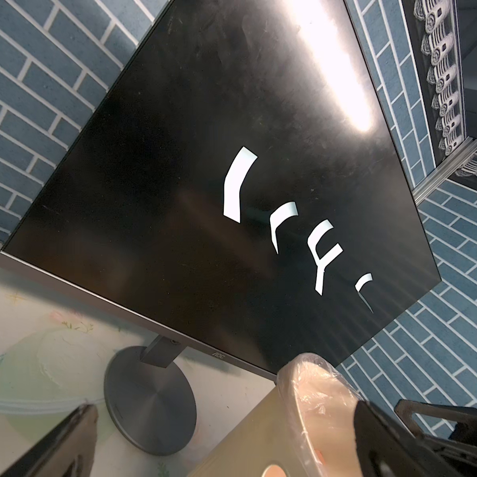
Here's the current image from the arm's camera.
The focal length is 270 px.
how far is the black monitor located at (x=222, y=214) away from the gripper tips
Answer in a sentence.
The Euclidean distance from the gripper fingertips to the black monitor located at (x=222, y=214) is 22cm.
